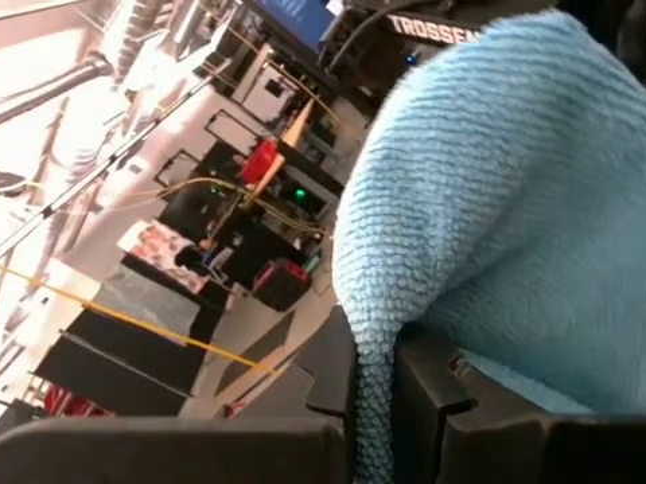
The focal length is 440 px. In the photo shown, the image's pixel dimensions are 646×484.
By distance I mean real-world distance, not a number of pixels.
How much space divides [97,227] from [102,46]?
2.028 meters

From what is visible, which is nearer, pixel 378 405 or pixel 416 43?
pixel 378 405

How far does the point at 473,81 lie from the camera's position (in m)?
0.082

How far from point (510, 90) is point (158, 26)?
5.559 metres

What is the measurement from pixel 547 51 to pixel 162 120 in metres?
5.764

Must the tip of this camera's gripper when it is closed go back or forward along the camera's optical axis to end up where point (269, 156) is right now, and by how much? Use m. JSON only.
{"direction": "forward", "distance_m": 4.734}

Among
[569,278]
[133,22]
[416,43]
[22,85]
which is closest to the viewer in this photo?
[569,278]

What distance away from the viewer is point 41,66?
160.75 inches

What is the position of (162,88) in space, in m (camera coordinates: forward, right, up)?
(5.218, -1.906, 1.829)

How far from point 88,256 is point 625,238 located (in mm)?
5899

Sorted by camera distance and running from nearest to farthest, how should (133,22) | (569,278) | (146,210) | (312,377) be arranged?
1. (312,377)
2. (569,278)
3. (133,22)
4. (146,210)

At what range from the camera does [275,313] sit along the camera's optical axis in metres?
4.699

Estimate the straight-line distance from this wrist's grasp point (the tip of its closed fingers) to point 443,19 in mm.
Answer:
330

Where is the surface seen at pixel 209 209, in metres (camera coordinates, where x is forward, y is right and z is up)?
(4.873, -1.257, 0.364)

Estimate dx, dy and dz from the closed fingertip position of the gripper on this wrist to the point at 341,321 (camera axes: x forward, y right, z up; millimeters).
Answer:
(-22, -9, 4)

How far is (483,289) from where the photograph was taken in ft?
0.313

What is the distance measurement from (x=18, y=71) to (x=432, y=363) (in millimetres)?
4929

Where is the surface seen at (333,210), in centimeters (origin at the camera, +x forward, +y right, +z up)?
(497.5, 11.9, 35.8)

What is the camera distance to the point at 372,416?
0.081m

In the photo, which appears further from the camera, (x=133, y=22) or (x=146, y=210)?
(x=146, y=210)

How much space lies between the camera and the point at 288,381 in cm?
6.5

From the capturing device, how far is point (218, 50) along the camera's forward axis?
17.244 ft

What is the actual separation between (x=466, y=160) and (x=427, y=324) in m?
0.036

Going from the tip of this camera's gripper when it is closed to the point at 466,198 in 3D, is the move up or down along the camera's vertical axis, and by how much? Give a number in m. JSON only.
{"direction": "up", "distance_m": 0.029}

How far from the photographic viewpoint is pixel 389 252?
0.087 metres

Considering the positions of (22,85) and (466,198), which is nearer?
(466,198)

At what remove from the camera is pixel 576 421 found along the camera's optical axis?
3.4cm
